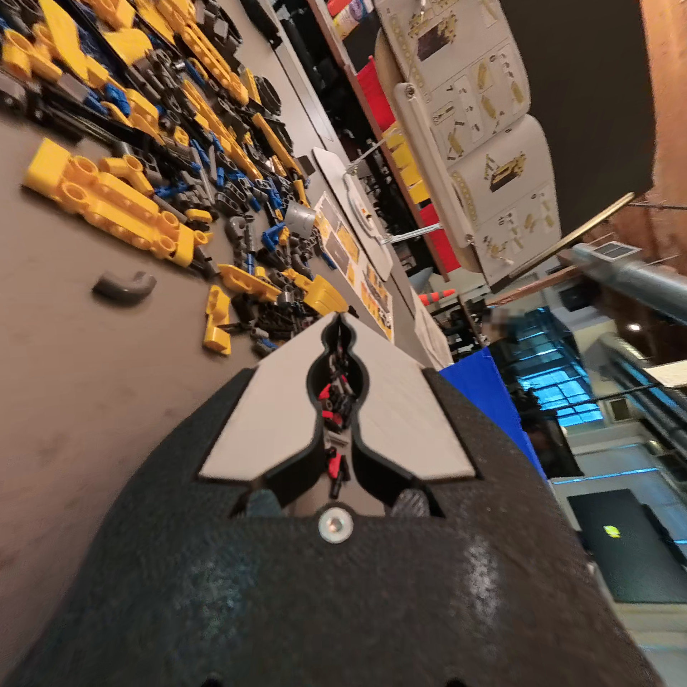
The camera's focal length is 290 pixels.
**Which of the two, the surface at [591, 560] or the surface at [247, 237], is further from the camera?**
the surface at [591, 560]

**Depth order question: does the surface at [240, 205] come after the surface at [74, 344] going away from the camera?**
yes

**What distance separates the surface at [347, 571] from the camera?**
~0.047 m

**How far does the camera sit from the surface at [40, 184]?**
~0.097 m

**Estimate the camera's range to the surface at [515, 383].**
~4.716 m

